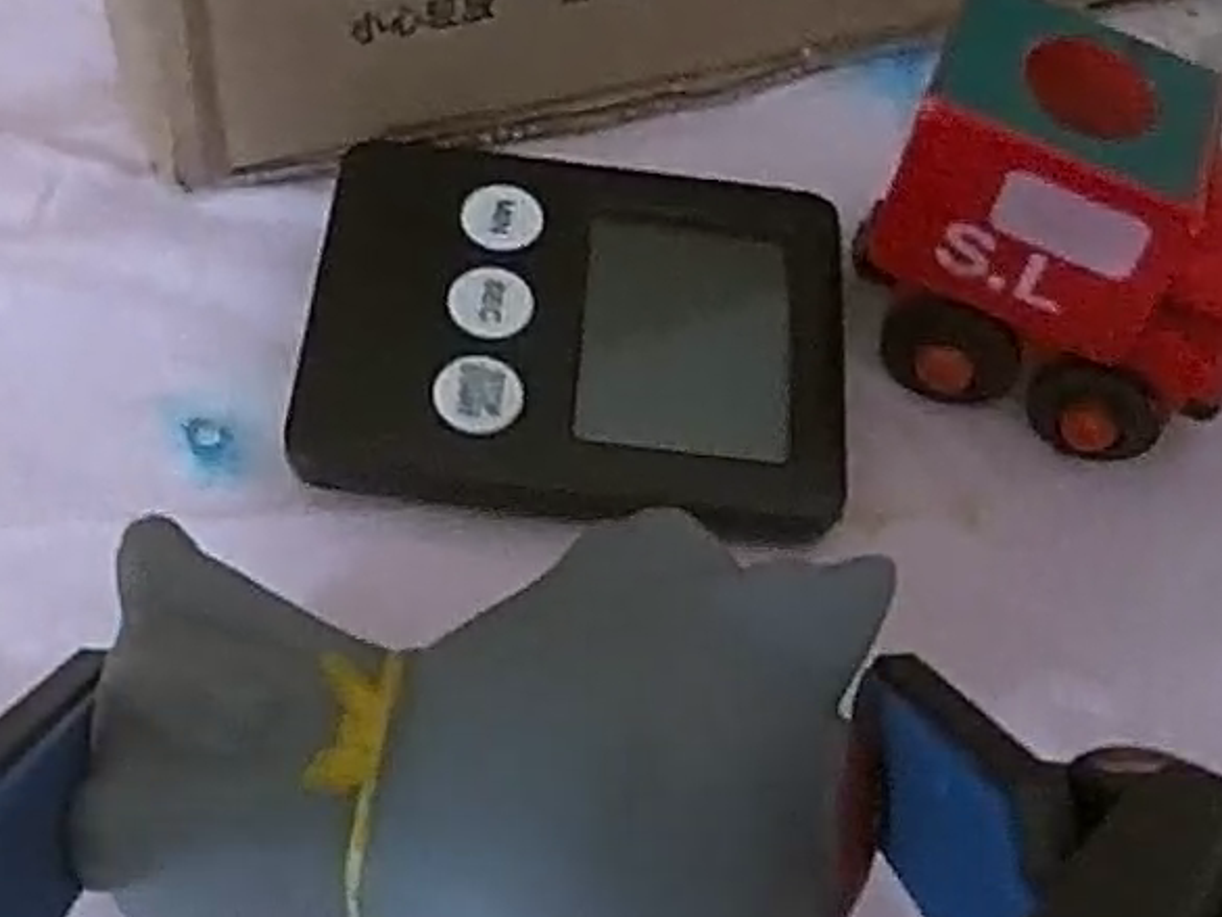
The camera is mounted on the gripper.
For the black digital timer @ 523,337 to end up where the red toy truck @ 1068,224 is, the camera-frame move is 6.2 cm to the right, 1.3 cm up and 2.4 cm back.
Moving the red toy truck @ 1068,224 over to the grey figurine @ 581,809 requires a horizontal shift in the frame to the left.
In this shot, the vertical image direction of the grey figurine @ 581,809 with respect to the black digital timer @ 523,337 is down.
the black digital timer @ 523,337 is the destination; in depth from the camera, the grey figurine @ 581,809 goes farther
